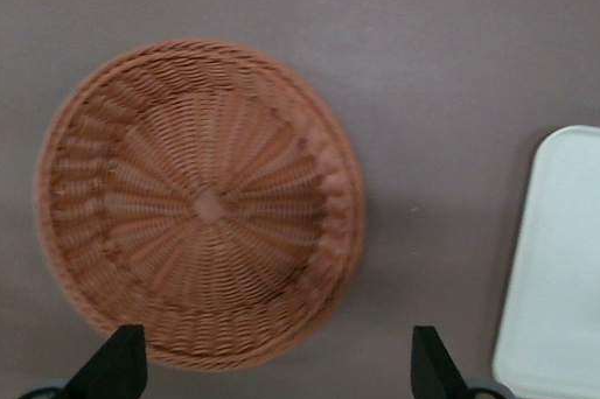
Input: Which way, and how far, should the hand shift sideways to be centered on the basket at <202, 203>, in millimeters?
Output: left by 96 millimeters
